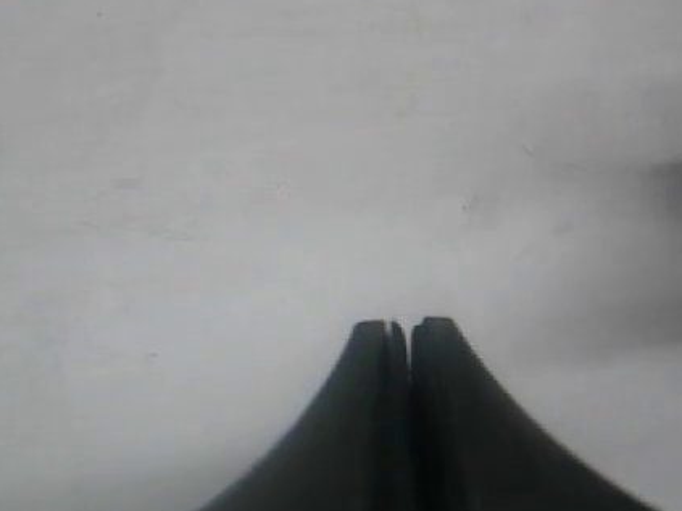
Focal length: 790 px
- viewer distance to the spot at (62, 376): 29.4 cm
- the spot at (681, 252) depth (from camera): 32.7 cm
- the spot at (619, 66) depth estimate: 34.2 cm
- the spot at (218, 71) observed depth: 32.4 cm
